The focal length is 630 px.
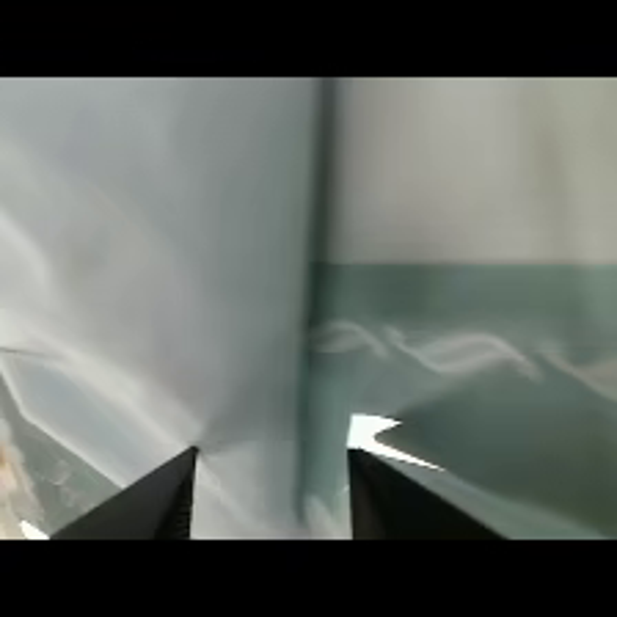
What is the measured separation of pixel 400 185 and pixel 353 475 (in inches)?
3.50

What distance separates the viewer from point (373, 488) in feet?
0.550

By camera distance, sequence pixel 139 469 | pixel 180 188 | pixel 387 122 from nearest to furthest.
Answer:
pixel 387 122 < pixel 180 188 < pixel 139 469

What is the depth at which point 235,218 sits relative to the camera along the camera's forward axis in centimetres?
17.3

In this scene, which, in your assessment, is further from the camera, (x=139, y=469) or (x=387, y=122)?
(x=139, y=469)

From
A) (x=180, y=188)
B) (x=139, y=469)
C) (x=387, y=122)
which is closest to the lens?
(x=387, y=122)

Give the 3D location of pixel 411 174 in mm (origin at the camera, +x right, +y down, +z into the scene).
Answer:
(30, -35, 132)

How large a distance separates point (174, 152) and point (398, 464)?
10.7cm

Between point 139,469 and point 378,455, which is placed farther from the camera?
point 139,469

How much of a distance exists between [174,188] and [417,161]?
0.262 ft

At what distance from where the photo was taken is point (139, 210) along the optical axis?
20.0cm

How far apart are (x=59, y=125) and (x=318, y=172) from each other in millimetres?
102

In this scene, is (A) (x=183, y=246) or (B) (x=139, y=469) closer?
(A) (x=183, y=246)

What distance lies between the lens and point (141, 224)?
20.2 centimetres

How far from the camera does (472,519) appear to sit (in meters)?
0.143

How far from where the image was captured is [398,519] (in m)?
0.149

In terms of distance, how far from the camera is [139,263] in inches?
8.37

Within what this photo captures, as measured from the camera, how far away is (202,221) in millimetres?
182

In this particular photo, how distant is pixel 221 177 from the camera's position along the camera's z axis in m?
0.170

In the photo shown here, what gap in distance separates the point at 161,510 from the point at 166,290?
85mm

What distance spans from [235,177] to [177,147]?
22mm

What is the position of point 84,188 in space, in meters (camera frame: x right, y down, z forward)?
(-0.062, -0.052, 0.213)

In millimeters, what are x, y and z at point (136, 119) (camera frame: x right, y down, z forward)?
(-38, -64, 182)
